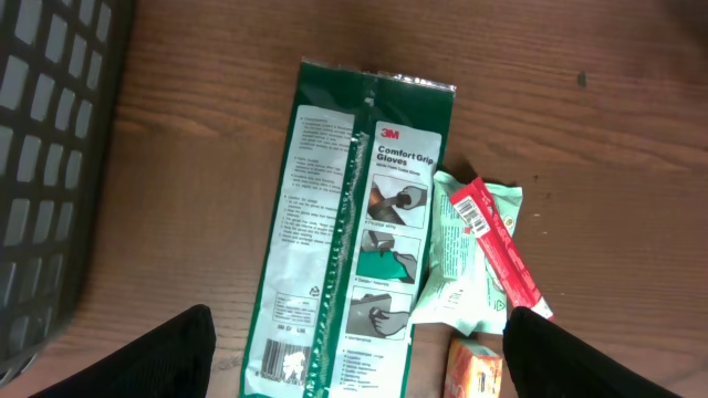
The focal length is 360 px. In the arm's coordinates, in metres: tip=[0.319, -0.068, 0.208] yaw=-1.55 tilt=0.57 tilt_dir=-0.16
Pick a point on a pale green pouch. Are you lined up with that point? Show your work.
Pale green pouch: at (462, 296)
Going straight down, the gripper lands at: (327, 266)
Gap right in the image: about 0.108 m
Gap up in the image: about -0.022 m
Image right, in the arm's axes = (cos(yaw), sin(yaw)) = (cos(-1.55), sin(-1.55)) = (0.021, -1.000)
Image up, in the arm's axes = (-sin(yaw), cos(yaw)) = (1.000, 0.021)
Move = gap right * image right + gap up * image up = 0.108 * (0.021, -1.000) + (-0.022) * (1.000, 0.021) = (-0.020, -0.108) m
New position = tip + move = (0.319, -0.068) + (-0.020, -0.108) = (0.299, -0.176) m
Length of the move = sqrt((-0.020)^2 + (-0.108)^2) = 0.110 m
Lined up (within 0.02 m)? 0.110 >= 0.02, so no
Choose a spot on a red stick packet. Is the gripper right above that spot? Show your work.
Red stick packet: at (472, 202)
Going straight down, the gripper lands at: (327, 266)
Gap right in the image: about 0.114 m
Gap up in the image: about 0.052 m
Image right, in the arm's axes = (cos(yaw), sin(yaw)) = (cos(-1.55), sin(-1.55)) = (0.021, -1.000)
Image up, in the arm's axes = (-sin(yaw), cos(yaw)) = (1.000, 0.021)
Move = gap right * image right + gap up * image up = 0.114 * (0.021, -1.000) + 0.052 * (1.000, 0.021) = (0.054, -0.113) m
New position = tip + move = (0.319, -0.068) + (0.054, -0.113) = (0.373, -0.181) m
Length of the move = sqrt(0.054^2 + (-0.113)^2) = 0.125 m
Lined up (within 0.02 m)? 0.125 >= 0.02, so no
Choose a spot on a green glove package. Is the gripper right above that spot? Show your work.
Green glove package: at (330, 336)
Going straight down, the gripper lands at: (327, 266)
Gap right in the image: about 0.004 m
Gap up in the image: about -0.056 m
Image right, in the arm's axes = (cos(yaw), sin(yaw)) = (cos(-1.55), sin(-1.55)) = (0.021, -1.000)
Image up, in the arm's axes = (-sin(yaw), cos(yaw)) = (1.000, 0.021)
Move = gap right * image right + gap up * image up = 0.004 * (0.021, -1.000) + (-0.056) * (1.000, 0.021) = (-0.056, -0.005) m
New position = tip + move = (0.319, -0.068) + (-0.056, -0.005) = (0.263, -0.073) m
Length of the move = sqrt((-0.056)^2 + (-0.005)^2) = 0.056 m
Lined up (within 0.02 m)? 0.056 >= 0.02, so no
